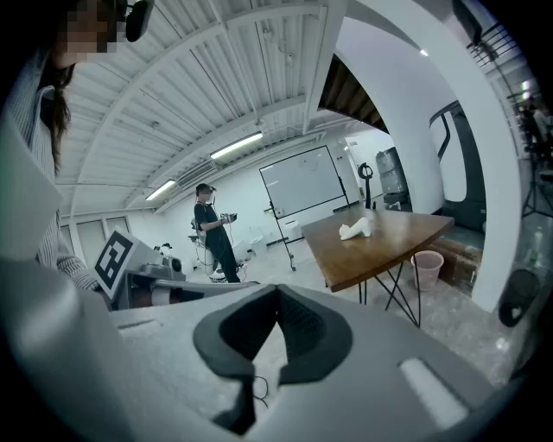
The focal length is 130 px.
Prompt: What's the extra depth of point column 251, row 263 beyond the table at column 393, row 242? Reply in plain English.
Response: It's 2.63 metres deeper.

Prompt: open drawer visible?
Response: no

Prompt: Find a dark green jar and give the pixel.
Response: The camera can't see the dark green jar from here.

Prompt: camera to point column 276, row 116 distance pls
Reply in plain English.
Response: Approximately 2.33 metres.

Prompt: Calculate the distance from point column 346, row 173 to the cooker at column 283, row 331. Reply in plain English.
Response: I can't find the cooker in this picture.

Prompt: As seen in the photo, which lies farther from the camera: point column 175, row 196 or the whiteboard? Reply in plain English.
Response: Point column 175, row 196 is more distant.

